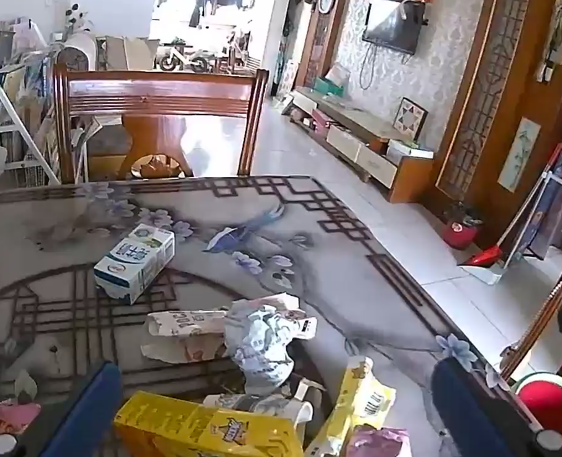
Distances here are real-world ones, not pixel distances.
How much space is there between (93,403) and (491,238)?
8.594ft

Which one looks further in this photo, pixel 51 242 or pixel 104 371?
pixel 51 242

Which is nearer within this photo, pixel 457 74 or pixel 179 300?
pixel 179 300

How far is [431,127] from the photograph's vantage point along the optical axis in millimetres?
2753

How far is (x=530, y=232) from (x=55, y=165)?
2.726 m

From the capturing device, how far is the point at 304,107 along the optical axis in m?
3.759

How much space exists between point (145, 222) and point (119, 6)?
332.1cm

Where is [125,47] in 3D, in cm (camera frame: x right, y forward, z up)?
(-127.7, 273.9, 152.2)

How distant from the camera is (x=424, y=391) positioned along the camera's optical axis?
0.377 m

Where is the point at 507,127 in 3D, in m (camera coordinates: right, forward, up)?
(1.475, 2.116, 0.679)

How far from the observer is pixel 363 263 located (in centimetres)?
57.2

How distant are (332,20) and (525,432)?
14.173 ft

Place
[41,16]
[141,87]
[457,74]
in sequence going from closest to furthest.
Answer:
1. [141,87]
2. [41,16]
3. [457,74]

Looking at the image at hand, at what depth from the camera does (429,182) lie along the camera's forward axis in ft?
8.980

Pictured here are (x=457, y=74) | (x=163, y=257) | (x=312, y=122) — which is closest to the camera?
(x=163, y=257)

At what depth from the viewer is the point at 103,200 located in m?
0.587

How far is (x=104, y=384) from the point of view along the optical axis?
0.094 m

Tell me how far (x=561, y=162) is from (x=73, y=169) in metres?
2.515

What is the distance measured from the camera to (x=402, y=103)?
3.017 metres

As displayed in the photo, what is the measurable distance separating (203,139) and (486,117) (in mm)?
2206

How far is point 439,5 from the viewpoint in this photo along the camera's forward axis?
8.167 feet

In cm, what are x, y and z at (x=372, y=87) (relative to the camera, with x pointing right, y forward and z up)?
(85.4, 335.4, 133.3)

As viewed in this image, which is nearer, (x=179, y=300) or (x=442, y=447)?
(x=442, y=447)
